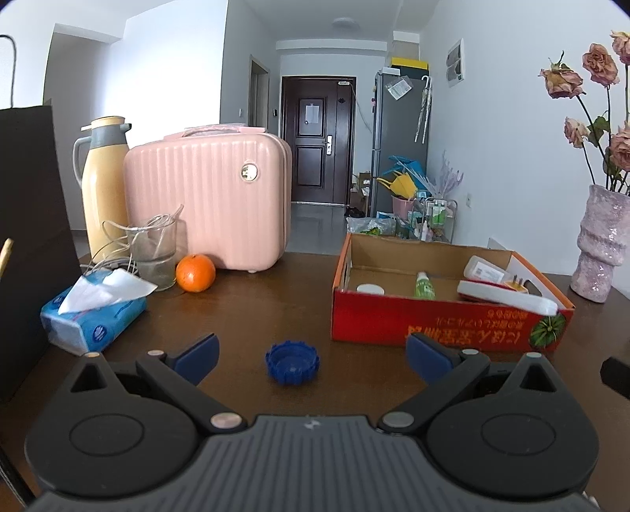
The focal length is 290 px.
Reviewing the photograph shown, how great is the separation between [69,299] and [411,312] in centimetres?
37.8

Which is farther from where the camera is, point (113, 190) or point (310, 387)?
point (113, 190)

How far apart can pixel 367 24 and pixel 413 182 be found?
2.33 metres

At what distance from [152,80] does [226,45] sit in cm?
82.0

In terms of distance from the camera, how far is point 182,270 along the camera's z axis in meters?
0.41

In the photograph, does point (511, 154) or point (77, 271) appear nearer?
point (77, 271)

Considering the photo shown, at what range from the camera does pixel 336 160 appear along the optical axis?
14.493 feet

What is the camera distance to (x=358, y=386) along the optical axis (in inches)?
10.57

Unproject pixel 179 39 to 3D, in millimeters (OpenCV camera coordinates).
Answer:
(-1300, -2157, 2021)

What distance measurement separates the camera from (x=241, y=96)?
2.73 m

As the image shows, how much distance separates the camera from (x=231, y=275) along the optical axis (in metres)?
0.49

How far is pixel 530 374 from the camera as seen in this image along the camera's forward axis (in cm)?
7.4

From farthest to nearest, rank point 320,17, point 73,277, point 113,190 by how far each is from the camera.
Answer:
point 320,17, point 113,190, point 73,277

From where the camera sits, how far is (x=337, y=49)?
356.4cm

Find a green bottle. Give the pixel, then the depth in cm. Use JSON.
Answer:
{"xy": [424, 286], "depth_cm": 40.1}

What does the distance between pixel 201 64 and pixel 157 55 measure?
57.4cm

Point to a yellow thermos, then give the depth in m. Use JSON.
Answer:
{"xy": [104, 177], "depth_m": 0.451}

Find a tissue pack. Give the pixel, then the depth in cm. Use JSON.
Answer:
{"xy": [93, 315], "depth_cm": 26.4}

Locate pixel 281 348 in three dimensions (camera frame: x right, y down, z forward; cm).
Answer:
(-3.3, 8.8, 29.3)

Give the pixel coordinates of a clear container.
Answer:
[483, 270]

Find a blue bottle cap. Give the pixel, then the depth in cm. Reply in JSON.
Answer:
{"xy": [292, 361], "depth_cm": 28.5}

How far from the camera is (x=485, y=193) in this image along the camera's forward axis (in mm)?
1422

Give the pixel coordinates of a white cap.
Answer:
(370, 288)
